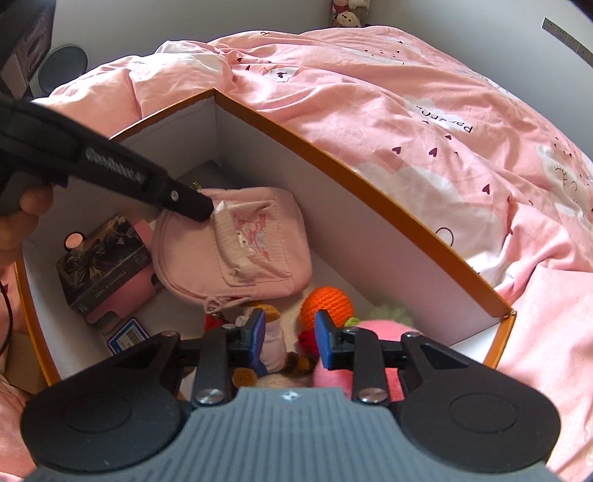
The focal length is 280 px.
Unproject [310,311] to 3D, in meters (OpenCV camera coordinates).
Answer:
(0.014, 0.045, 0.202)

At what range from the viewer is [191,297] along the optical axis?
174mm

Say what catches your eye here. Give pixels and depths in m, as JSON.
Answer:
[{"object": "pink pouch", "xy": [241, 248], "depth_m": 0.190}]

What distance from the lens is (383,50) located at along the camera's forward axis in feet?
2.13

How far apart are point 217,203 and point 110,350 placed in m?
0.16

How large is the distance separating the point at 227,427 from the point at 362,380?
3.6 cm

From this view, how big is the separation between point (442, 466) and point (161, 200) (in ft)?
0.47

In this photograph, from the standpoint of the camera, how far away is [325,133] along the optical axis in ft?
1.03

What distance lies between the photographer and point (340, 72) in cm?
47.4

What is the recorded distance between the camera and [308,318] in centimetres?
20.1

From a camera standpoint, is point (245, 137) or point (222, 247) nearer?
point (222, 247)

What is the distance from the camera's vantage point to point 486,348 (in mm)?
129

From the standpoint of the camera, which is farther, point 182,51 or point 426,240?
point 182,51

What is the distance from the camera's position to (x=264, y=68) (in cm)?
45.6

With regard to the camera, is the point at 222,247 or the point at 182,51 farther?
the point at 182,51

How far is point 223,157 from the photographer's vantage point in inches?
10.92

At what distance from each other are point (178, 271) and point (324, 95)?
0.29 m

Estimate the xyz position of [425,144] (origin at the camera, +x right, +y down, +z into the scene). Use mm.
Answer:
(158, -125, 285)
